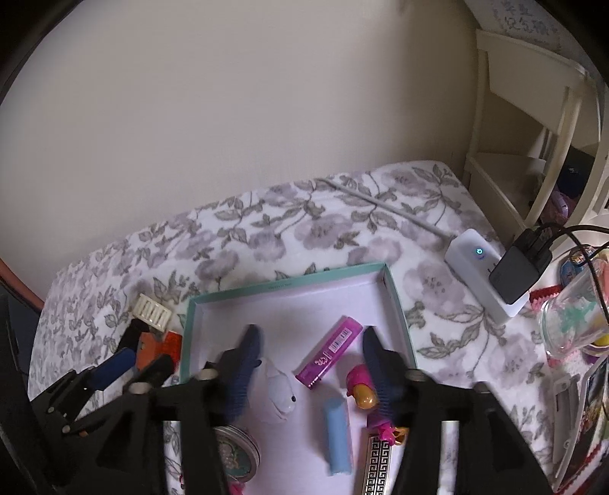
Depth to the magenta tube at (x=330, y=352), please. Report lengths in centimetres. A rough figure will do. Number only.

21

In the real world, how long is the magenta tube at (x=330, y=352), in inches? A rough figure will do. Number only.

3

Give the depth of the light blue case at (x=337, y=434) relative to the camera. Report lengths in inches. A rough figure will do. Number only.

6

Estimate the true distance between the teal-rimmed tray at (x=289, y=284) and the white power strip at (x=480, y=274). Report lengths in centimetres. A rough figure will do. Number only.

21

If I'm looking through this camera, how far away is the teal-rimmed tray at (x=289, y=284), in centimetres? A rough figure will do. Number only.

25

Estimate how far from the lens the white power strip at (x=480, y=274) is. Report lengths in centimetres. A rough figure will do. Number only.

20

